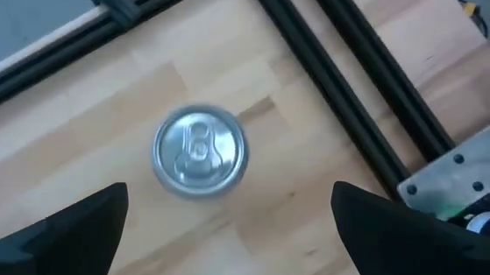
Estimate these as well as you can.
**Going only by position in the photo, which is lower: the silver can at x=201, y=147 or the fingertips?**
the fingertips

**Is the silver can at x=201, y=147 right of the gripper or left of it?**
left

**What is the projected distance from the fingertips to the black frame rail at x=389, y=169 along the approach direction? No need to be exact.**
roughly 6in

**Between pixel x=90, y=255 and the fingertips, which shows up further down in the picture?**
pixel x=90, y=255

